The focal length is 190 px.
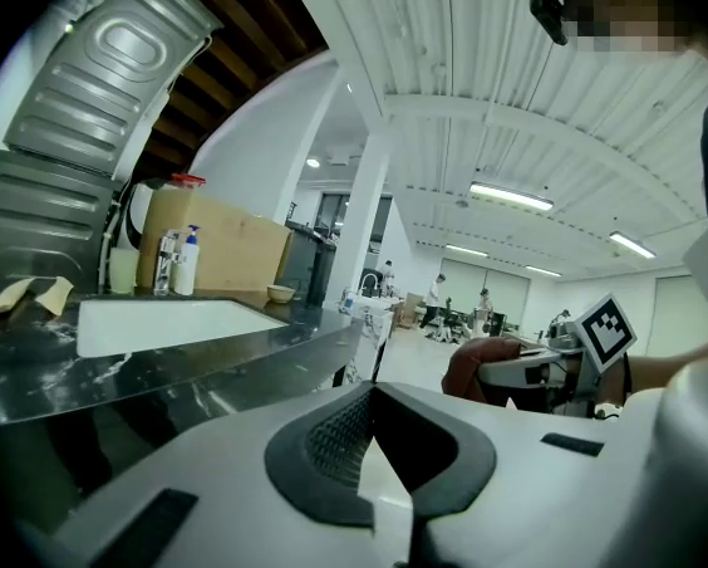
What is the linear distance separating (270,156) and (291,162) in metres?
0.25

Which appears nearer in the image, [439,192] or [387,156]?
[387,156]

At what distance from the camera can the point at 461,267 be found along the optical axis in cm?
443.9

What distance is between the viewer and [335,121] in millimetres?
2375

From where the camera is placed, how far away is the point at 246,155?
1275 millimetres

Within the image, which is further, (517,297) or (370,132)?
(517,297)

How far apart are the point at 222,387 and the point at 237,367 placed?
0.03 metres

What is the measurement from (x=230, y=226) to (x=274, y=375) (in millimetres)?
608

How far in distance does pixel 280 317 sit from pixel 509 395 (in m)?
0.53

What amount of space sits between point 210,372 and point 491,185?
295.0 centimetres

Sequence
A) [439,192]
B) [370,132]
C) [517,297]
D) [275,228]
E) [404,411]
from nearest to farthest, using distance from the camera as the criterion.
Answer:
[404,411], [275,228], [370,132], [439,192], [517,297]

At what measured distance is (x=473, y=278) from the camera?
4.33m

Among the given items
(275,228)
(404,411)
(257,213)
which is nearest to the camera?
(404,411)

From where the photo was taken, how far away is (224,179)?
1355 mm

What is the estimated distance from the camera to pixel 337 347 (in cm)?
52.8

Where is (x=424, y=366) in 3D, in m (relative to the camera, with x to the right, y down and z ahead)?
(1.023, 1.201, 2.500)

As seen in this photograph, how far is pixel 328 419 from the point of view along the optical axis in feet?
0.21

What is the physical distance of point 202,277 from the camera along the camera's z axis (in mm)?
600

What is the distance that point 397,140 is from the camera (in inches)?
85.31

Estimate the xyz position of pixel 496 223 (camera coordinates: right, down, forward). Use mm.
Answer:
(2951, -1320, 3278)

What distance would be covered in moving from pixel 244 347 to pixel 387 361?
2.48 metres

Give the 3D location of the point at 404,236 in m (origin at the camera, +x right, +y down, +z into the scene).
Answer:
(1.292, -1.223, 4.702)
